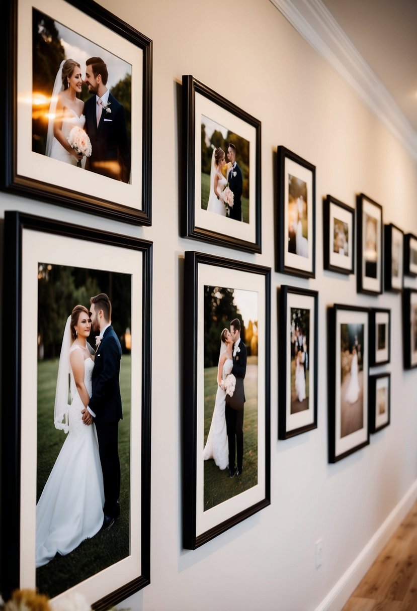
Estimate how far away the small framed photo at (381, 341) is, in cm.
350.2
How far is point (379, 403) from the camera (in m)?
3.447
